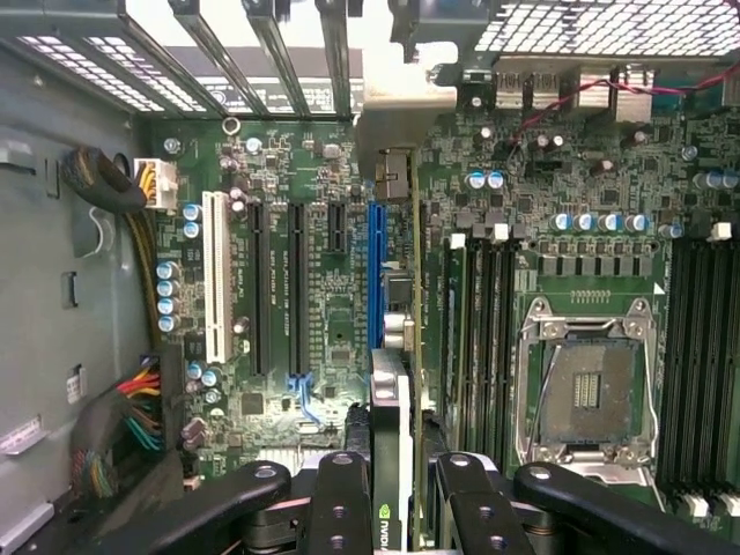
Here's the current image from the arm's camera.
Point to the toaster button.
Not visible
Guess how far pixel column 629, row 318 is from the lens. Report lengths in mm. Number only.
242
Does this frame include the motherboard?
Yes
